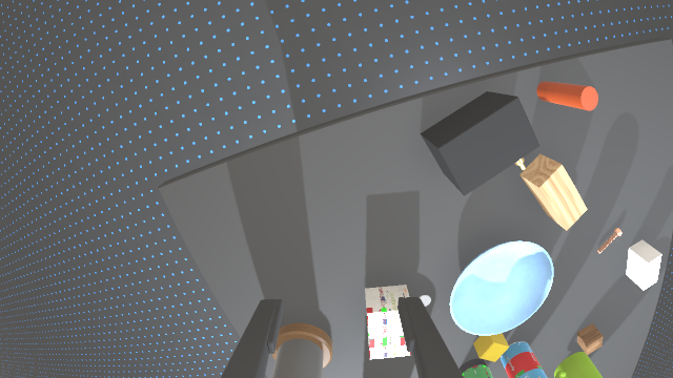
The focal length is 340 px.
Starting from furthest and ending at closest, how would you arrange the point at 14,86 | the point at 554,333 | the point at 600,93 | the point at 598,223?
the point at 14,86 → the point at 554,333 → the point at 598,223 → the point at 600,93

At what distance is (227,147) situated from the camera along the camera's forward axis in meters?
1.005

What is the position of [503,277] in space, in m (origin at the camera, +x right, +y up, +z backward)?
(0.227, -0.121, -0.411)

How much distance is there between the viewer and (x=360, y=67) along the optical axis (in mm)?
919

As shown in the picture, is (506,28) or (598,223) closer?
(598,223)

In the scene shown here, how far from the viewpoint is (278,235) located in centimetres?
40.0

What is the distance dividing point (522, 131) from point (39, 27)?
5.128ft

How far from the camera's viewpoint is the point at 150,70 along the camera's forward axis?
924 mm

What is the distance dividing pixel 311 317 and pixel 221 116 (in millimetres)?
736

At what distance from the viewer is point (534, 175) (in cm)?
34.0

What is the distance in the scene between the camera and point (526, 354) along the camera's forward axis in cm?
42.4

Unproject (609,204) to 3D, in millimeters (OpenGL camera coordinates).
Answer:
(394, -22, -377)

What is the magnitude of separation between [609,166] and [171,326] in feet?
5.087

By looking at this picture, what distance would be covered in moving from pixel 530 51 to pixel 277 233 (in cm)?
95.9

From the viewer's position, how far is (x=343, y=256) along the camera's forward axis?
0.407 meters

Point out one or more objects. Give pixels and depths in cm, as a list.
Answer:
- bolt (610,239): 38.6 cm
- coin (425,299): 42.5 cm
- cylinder (568,95): 27.3 cm
- box (481,140): 28.1 cm
- bowl (502,288): 41.7 cm
- cube (491,347): 41.6 cm

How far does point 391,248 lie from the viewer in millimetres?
402

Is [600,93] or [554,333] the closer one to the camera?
[600,93]
